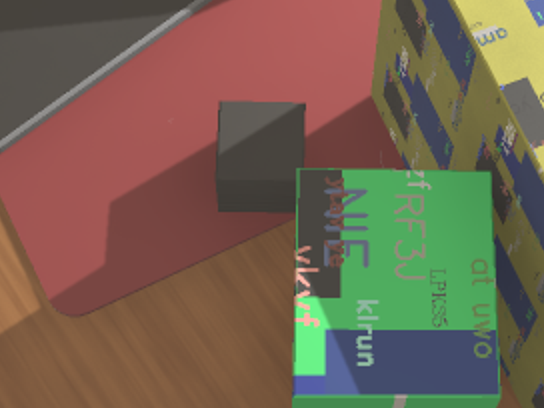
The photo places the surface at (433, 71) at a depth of 57.2 cm.
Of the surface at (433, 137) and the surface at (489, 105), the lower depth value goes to the surface at (489, 105).
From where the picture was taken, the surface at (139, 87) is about 68.9 cm away.
